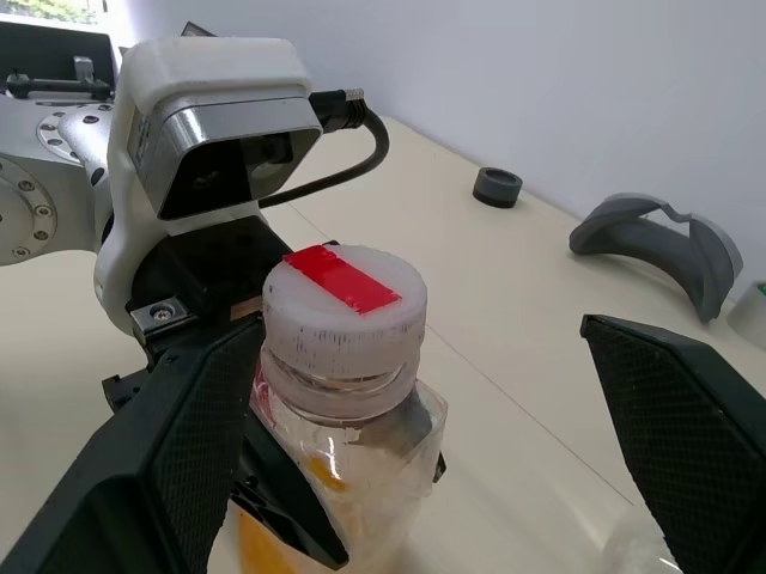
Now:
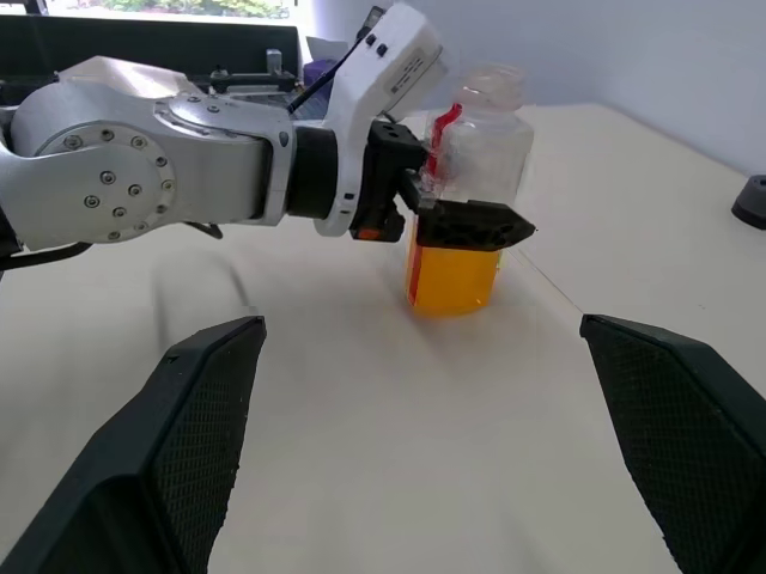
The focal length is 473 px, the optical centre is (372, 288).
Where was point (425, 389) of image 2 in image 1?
hidden
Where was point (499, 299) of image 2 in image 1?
hidden
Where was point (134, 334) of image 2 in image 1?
out of view
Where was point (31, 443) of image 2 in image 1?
out of view
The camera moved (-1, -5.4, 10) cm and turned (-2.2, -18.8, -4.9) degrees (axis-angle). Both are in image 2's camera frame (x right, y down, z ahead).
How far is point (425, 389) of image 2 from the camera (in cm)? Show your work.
Match in image 1: hidden, so can't triangulate
Depth by eye ≈ 27.2 cm
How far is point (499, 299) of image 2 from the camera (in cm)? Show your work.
Match in image 1: hidden, so can't triangulate
Depth by eye ≈ 34.6 cm
